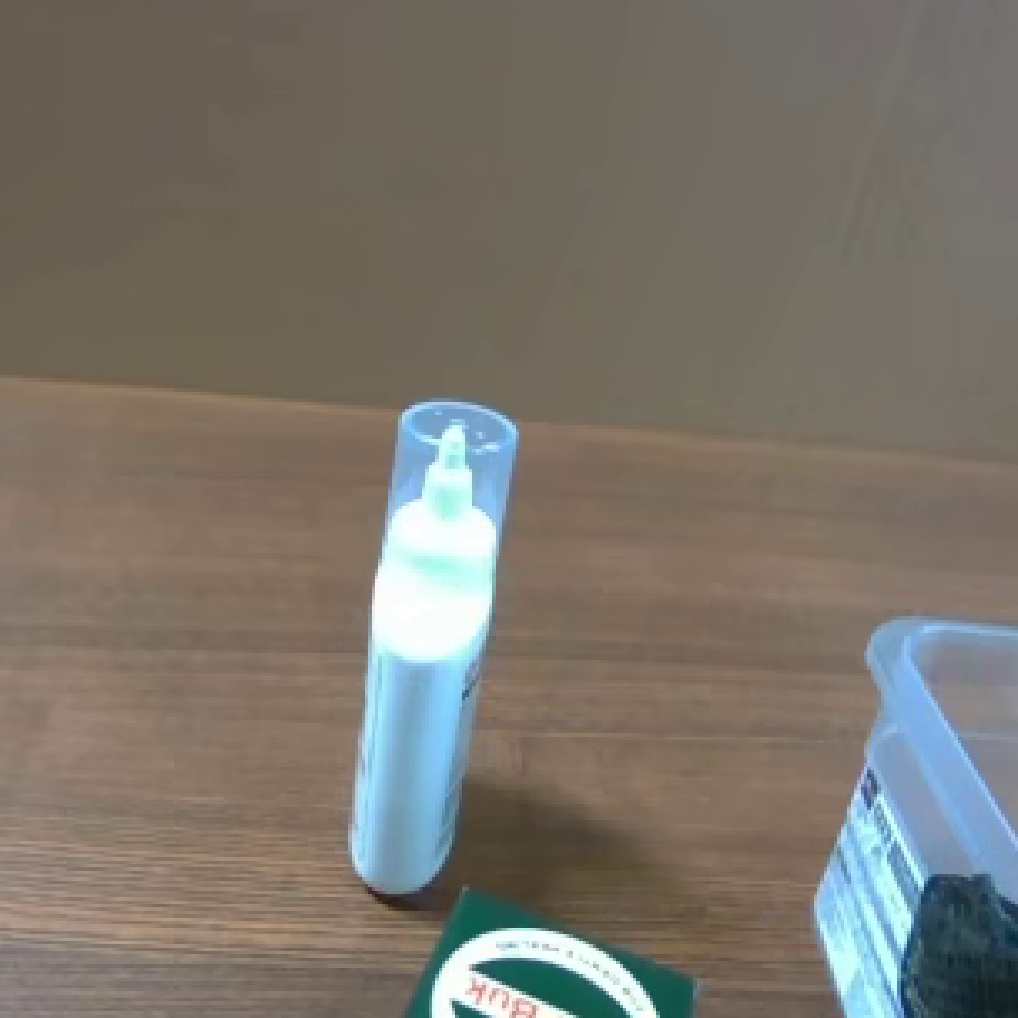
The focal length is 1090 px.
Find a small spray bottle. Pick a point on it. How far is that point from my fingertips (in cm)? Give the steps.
Where the fingertips would meet: pixel (380, 931), depth: about 9.5 cm
Small spray bottle: pixel (430, 577), depth: about 27.2 cm
Forward = object depth - fingertip depth = 27.2 - 9.5 = 17.7 cm
Right of the fingertips: about 1.1 cm
Down from the fingertips: about -2.6 cm
Straight-line distance = sqrt(forward^2 + right^2 + down^2) = sqrt(17.7^2 + 1.1^2 + (-2.6)^2) = 17.9 cm
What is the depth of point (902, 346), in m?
0.622
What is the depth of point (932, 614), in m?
0.494
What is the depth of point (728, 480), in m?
0.597
